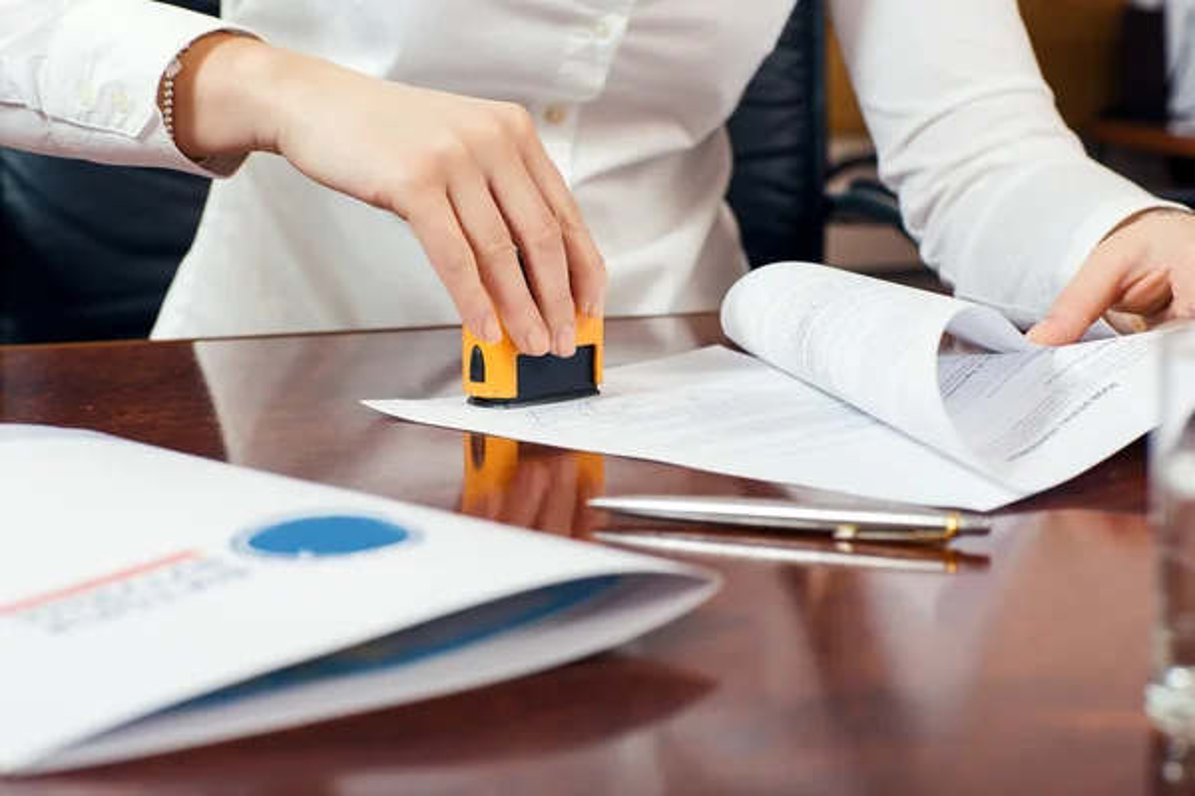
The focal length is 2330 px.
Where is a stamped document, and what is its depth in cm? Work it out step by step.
Pixel: (857, 395)
Edges: (367, 400), (1150, 395)
Span in the image = √((1150 - 367)² + (400 - 395)²) = 783 px
True span ≈ 28.8 cm
Depth = focal length × true span / span in the image = 2330 × 28.8 / 783 = 85.7 cm
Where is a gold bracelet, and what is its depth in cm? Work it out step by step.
Pixel: (170, 92)
Edges: (166, 134), (184, 48)
Span in the image = √((184 - 166)² + (134 - 48)²) = 88 px
True span ≈ 3.7 cm
Depth = focal length × true span / span in the image = 2330 × 3.7 / 88 = 98.0 cm
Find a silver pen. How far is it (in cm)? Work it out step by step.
Pixel: (801, 516)
Edges: (590, 504), (988, 528)
Span in the image = √((988 - 590)² + (528 - 504)²) = 399 px
True span ≈ 12.4 cm
Depth = focal length × true span / span in the image = 2330 × 12.4 / 399 = 72.4 cm
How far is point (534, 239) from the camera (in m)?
0.890
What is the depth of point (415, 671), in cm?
61.7
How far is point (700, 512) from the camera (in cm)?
73.0
